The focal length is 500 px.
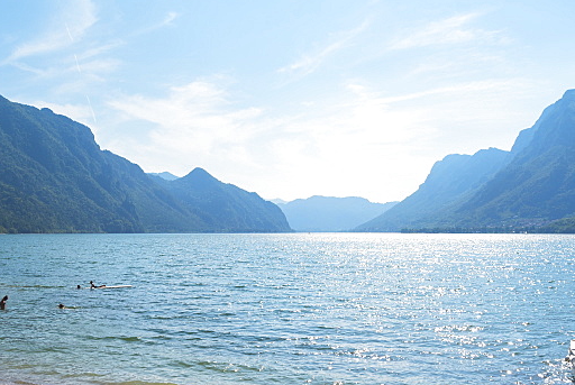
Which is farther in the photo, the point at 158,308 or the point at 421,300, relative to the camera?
the point at 421,300

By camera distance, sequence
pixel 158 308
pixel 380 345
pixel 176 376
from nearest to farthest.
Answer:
1. pixel 176 376
2. pixel 380 345
3. pixel 158 308

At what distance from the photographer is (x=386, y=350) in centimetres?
3303

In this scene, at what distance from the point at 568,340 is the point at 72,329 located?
3584 centimetres

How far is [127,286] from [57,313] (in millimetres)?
21264

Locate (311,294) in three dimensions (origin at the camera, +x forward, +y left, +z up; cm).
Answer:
(6133, -275, -1276)

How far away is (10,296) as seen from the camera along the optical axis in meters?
50.2

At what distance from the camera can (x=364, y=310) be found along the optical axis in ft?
165

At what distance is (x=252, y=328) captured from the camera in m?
38.5

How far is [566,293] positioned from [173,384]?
5700 centimetres

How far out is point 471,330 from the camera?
40997mm

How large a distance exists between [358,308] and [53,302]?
1229 inches

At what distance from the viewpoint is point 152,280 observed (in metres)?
72.6

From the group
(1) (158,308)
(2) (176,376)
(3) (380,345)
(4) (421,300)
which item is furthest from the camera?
(4) (421,300)

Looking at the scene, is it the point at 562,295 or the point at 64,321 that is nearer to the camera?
the point at 64,321

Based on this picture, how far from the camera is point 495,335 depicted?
39.4 m

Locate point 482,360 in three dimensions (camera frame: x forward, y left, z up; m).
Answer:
(31.00, -11.53, -10.30)

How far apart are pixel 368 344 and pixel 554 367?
35.1 feet

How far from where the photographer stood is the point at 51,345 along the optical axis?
98.8 feet

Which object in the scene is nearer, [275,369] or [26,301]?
[275,369]

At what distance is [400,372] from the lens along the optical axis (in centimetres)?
2786

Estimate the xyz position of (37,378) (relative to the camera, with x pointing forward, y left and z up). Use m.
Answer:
(23.34, 12.72, -9.52)

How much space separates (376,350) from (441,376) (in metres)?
6.13
